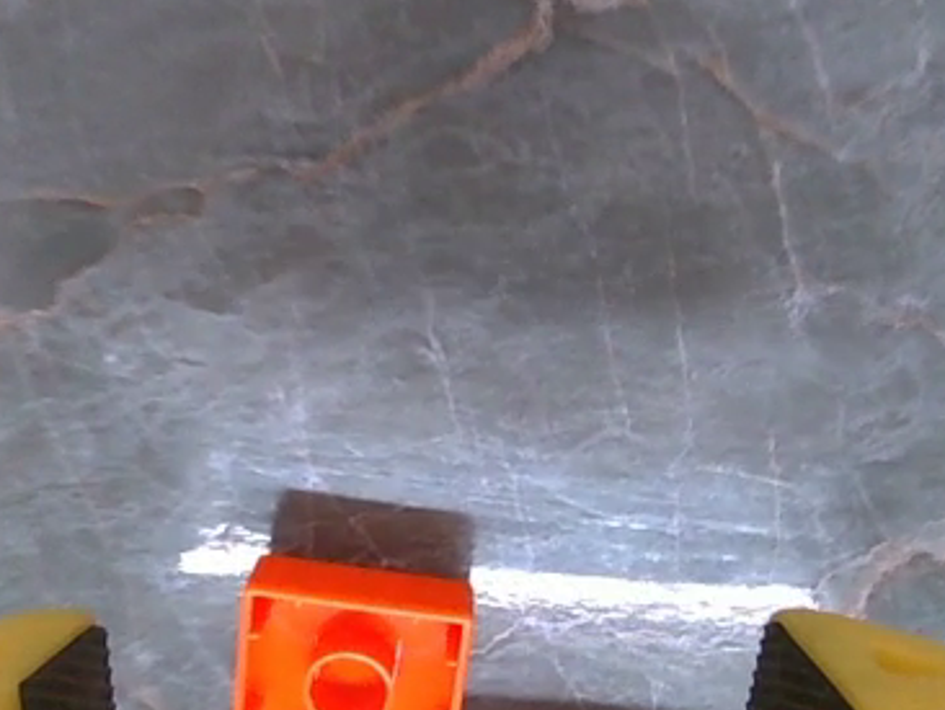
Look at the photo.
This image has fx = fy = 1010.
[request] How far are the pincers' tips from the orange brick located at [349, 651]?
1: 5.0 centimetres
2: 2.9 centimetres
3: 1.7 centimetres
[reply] 1
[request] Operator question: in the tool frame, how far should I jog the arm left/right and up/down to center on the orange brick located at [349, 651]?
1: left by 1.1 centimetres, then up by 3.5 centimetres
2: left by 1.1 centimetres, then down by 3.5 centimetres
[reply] 2
